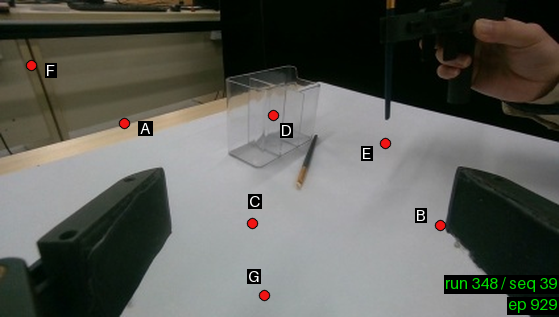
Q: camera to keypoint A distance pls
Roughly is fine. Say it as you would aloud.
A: One thousand five hundred fifty-nine millimetres
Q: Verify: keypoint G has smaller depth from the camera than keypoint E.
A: Yes
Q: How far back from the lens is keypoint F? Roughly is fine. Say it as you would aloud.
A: One thousand one hundred thirty-two millimetres
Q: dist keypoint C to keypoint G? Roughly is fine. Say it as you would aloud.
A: Seventy-six millimetres
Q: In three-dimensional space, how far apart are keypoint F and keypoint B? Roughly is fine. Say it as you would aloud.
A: One thousand four hundred ninety-six millimetres
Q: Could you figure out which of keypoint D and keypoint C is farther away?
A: Keypoint D
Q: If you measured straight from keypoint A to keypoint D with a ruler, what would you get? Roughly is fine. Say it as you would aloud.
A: One thousand four hundred ninety millimetres
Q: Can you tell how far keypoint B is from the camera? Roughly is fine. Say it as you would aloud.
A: Two hundred eighty-seven millimetres
